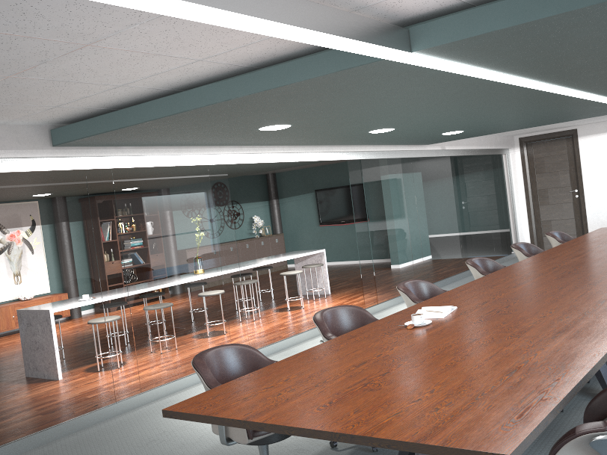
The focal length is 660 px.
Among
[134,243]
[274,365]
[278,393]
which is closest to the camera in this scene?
[278,393]

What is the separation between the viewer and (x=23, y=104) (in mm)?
3922

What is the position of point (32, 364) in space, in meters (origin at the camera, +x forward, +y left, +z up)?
(4.63, 1.85, -0.94)

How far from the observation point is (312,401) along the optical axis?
2.40 m

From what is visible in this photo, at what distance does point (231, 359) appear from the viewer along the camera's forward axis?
11.0ft

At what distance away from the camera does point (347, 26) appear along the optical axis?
2.55m

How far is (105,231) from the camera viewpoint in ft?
16.9

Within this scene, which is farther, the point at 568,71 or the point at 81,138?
the point at 81,138

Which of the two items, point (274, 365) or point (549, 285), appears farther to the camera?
point (549, 285)

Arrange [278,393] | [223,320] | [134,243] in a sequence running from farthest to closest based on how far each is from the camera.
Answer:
[223,320] → [134,243] → [278,393]

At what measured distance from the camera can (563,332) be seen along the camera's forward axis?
2.93 metres

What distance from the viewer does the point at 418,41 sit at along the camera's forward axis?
292cm

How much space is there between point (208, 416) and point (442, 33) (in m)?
1.84

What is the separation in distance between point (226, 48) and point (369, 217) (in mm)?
5149

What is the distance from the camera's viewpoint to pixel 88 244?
5038 millimetres

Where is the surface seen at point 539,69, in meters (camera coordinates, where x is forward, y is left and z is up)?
(3.80, -1.37, 0.92)

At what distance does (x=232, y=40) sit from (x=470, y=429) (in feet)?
6.50

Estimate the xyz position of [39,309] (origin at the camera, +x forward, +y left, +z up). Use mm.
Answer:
(4702, 1830, -571)

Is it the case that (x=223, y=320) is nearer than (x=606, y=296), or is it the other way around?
(x=606, y=296)

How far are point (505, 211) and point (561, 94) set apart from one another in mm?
6670

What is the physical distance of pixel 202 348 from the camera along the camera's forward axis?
19.2ft

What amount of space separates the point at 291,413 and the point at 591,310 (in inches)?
71.5

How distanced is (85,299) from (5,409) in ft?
2.99
